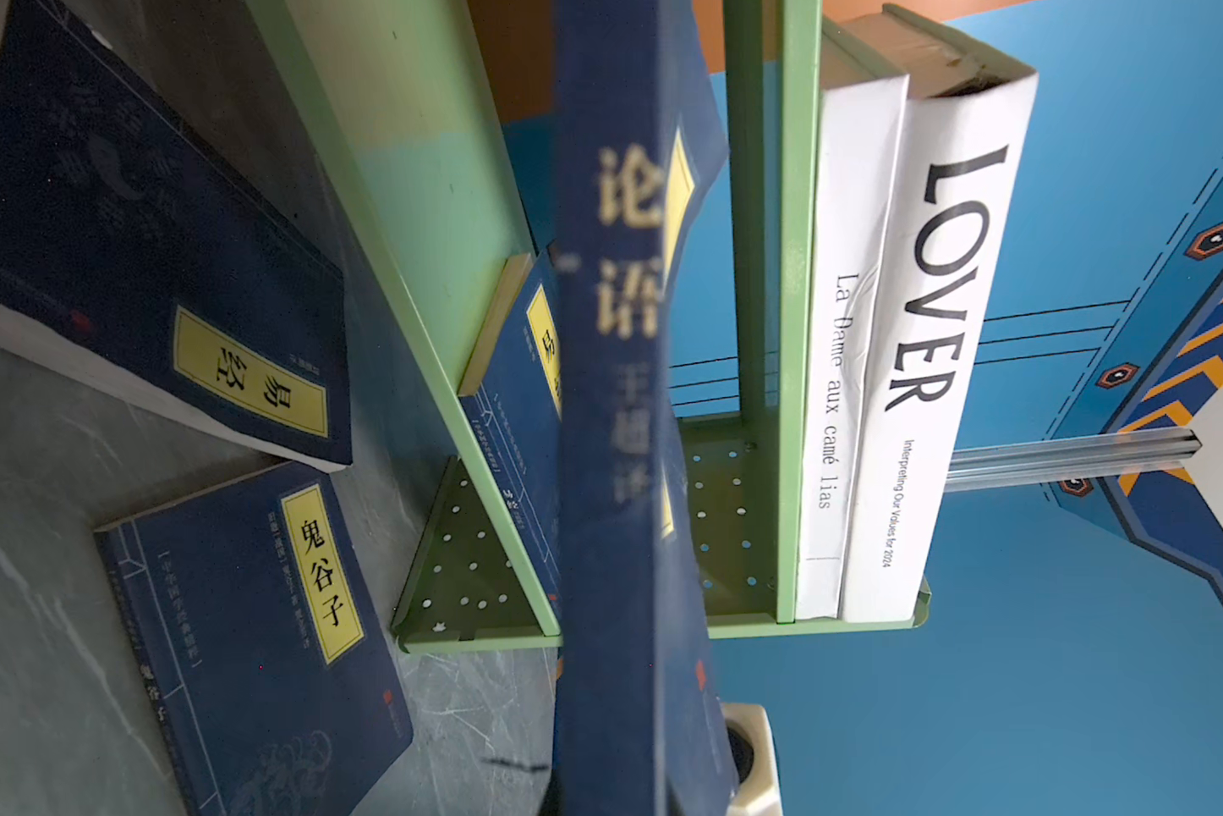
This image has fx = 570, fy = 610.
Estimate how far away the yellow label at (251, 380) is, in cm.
27.9
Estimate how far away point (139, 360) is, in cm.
22.3
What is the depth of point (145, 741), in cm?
23.0
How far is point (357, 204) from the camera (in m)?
0.200
